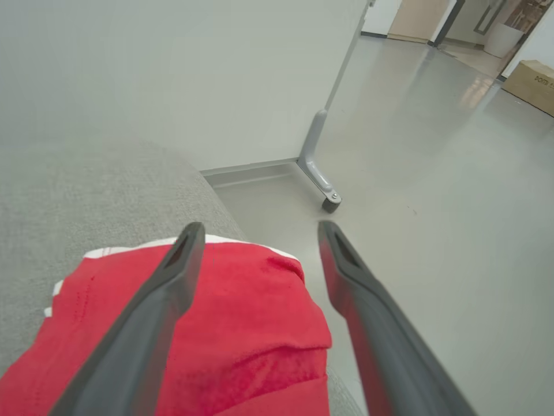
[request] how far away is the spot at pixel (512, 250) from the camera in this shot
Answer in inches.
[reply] 38.8 inches.
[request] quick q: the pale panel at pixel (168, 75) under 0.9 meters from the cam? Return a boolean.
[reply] True
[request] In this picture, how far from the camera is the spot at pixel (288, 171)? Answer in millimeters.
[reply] 1004 millimeters.
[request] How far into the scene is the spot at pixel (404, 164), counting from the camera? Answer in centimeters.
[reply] 125.5 centimeters.
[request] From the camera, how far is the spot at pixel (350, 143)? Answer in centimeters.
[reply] 130.2 centimeters.
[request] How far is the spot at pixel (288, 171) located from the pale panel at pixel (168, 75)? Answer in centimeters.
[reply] 55.7 centimeters.
